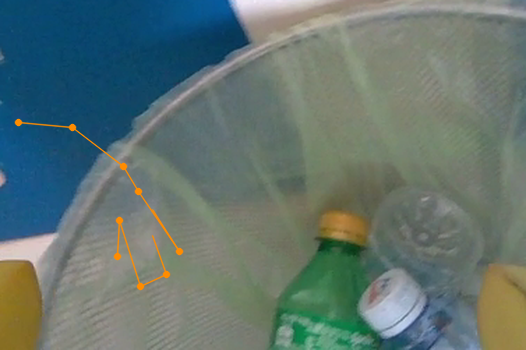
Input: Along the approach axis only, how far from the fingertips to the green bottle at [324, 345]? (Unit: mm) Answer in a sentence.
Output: Counting only the direction the gripper points, the green bottle at [324, 345] is ahead of the jaw tips by 130 millimeters.
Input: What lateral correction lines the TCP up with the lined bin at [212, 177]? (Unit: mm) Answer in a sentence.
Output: Seen from the wrist camera, the lined bin at [212, 177] is offset from the fingertips by 22 millimeters left.
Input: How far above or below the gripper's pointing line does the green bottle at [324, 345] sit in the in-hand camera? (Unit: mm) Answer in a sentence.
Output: On the wrist cam picture, the green bottle at [324, 345] is away from where the fingers aim, vertically, by 177 millimeters down.
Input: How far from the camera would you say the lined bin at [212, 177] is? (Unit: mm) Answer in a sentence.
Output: The lined bin at [212, 177] has a depth from the camera of 278 millimeters.
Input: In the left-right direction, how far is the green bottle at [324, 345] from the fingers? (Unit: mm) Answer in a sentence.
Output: The arm's lateral step to align the jaws with the green bottle at [324, 345] is 36 millimeters right.
